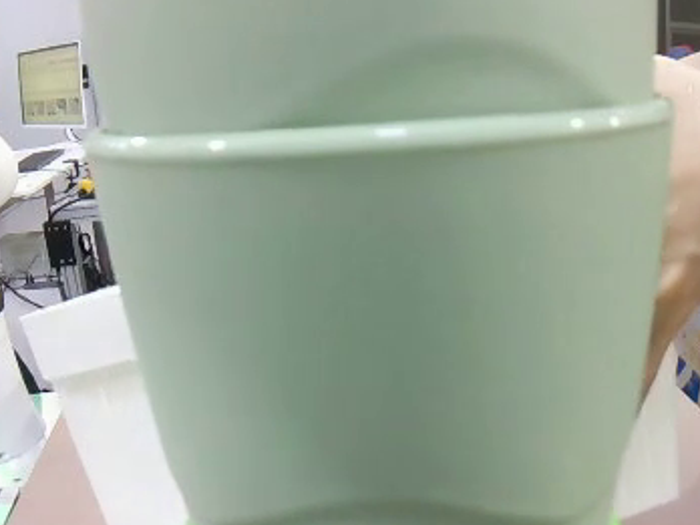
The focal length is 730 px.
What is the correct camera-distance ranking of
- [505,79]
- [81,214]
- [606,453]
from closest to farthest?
[505,79], [606,453], [81,214]

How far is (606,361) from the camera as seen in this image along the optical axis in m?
0.078

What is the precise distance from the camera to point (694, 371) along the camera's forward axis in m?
2.260

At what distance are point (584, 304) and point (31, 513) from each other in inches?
22.22

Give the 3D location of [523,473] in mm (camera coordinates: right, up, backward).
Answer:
(20, -24, -78)

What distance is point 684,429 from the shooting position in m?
0.575

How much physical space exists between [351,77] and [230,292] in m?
0.024

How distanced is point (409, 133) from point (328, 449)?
0.114 ft

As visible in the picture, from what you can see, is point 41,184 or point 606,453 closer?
point 606,453

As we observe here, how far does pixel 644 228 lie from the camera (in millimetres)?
74

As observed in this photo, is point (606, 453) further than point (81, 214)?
No

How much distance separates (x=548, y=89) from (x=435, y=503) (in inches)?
1.82

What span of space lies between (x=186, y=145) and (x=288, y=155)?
0.036ft

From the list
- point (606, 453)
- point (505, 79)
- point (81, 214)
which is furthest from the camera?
point (81, 214)

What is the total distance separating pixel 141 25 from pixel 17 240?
2787 mm

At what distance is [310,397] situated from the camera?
0.073 metres

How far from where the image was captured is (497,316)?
0.227ft

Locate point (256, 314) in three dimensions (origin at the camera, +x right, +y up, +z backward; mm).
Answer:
(-9, -5, -71)

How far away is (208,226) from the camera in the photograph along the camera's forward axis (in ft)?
0.224

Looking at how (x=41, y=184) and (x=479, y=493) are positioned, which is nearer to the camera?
(x=479, y=493)

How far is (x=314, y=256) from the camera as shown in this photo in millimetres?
67

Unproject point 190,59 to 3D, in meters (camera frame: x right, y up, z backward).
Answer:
(-0.015, 0.019, -0.065)

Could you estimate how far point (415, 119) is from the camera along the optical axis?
2.53 inches
